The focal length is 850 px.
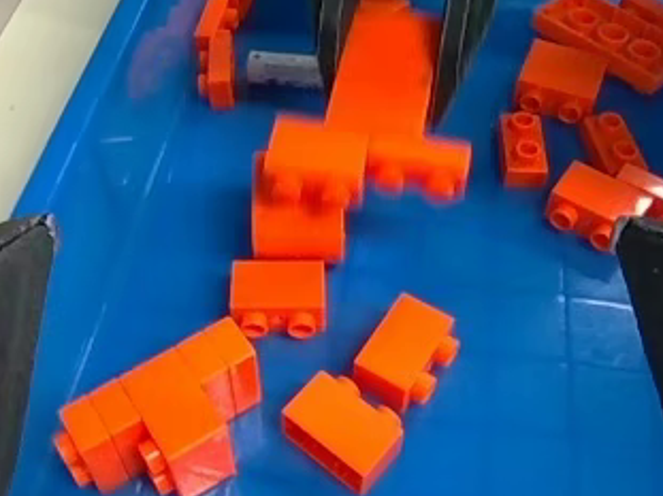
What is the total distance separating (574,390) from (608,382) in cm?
1.1

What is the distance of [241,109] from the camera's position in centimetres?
32.7

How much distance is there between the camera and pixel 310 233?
26.6 cm

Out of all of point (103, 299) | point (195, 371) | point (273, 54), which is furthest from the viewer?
point (273, 54)

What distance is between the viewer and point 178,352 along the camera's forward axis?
0.746 ft

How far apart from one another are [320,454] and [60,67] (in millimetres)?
211

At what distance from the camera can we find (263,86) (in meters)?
0.335

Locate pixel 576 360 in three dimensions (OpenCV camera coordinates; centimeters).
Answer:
(7.4, 3.4, 26.3)

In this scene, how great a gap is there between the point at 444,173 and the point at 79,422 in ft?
0.440

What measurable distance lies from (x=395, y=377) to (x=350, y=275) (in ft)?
0.157

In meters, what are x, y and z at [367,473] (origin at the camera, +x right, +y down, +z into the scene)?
(0.009, 0.060, 0.227)

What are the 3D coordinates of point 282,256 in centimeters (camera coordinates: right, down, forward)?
(-1.6, 0.3, 27.0)

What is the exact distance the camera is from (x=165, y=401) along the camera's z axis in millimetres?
219

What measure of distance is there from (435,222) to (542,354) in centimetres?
5.8

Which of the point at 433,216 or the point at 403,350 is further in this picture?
the point at 433,216

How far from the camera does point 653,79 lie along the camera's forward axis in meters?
0.327

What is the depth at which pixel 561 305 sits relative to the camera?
0.275 m

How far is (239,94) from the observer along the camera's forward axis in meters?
0.333

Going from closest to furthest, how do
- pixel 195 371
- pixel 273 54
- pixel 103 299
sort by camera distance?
pixel 195 371 < pixel 103 299 < pixel 273 54

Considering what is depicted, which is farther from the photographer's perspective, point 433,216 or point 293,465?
point 433,216

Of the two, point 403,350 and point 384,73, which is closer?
point 403,350

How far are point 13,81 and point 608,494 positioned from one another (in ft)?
0.898

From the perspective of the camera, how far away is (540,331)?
0.883 ft
